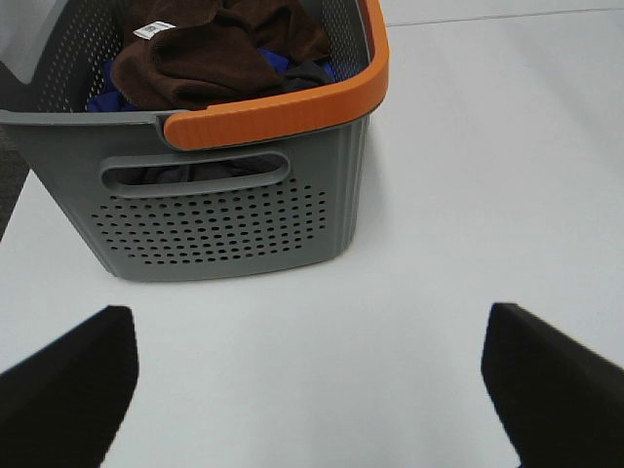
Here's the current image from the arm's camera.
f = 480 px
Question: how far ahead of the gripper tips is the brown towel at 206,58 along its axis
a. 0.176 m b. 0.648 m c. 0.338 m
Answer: c. 0.338 m

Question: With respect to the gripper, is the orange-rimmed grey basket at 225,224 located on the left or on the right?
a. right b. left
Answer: b. left

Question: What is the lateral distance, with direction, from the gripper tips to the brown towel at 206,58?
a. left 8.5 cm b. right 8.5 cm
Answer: a. left 8.5 cm

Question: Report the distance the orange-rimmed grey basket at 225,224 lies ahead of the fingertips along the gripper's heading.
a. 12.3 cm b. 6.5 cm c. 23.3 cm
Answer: c. 23.3 cm

